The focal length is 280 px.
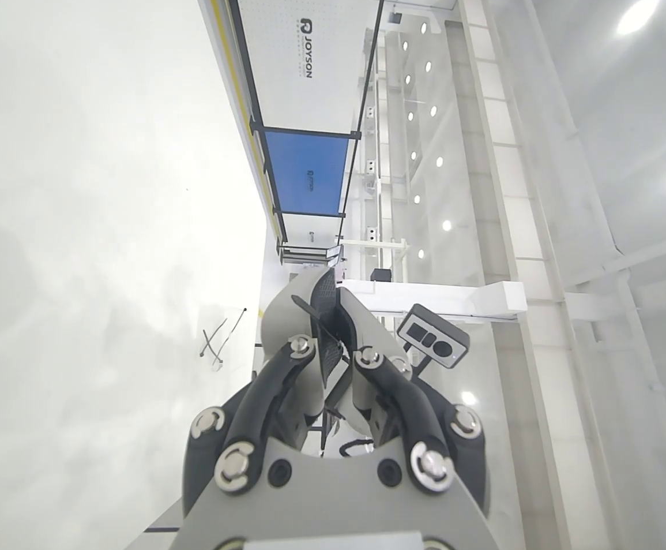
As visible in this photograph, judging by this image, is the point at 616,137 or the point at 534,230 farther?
the point at 534,230

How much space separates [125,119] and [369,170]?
5647 millimetres

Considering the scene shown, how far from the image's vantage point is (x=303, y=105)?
2329 mm

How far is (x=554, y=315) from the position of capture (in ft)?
10.659

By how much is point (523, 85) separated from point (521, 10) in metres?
1.179

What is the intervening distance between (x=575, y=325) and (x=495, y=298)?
0.896m

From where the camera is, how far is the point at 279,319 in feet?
0.358

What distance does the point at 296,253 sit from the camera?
162.76 inches

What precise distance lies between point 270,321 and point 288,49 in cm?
254.4

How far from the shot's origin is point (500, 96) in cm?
416.4

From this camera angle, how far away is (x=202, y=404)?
1.238 feet

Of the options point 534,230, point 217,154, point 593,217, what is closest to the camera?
point 217,154

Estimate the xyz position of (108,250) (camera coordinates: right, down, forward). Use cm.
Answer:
(-17.8, -1.9, 20.7)

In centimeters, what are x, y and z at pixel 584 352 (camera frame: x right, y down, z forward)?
(297.0, 91.5, 293.9)

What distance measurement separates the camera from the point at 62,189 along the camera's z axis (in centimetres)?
16.8

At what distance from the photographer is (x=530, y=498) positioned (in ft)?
9.256

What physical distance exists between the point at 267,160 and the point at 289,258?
5.456 ft

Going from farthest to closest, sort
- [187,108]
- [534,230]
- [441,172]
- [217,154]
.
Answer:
[441,172], [534,230], [217,154], [187,108]

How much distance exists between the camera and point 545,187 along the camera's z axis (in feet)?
11.843

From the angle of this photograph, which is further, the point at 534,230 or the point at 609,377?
the point at 534,230

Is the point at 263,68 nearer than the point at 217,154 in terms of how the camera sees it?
No

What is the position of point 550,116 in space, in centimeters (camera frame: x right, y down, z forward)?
(298.5, -217.2, 358.2)

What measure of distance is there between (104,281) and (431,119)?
20.539 ft
